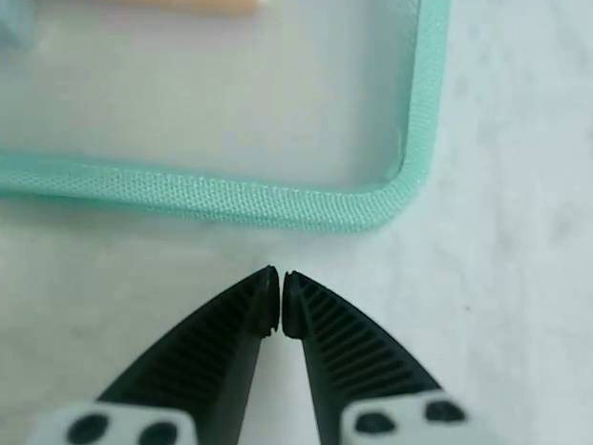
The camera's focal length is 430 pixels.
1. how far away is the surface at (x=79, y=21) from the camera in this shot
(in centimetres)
Around 17.5 centimetres.
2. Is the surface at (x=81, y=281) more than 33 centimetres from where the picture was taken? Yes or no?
no
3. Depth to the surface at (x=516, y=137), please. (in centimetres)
About 17.1 centimetres from the camera.
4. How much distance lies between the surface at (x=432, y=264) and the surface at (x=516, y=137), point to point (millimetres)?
I'd say 62 millimetres.
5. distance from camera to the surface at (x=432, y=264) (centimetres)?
Its depth is about 16.3 centimetres.
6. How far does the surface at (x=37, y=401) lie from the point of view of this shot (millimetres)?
Somewhere near 153 millimetres.
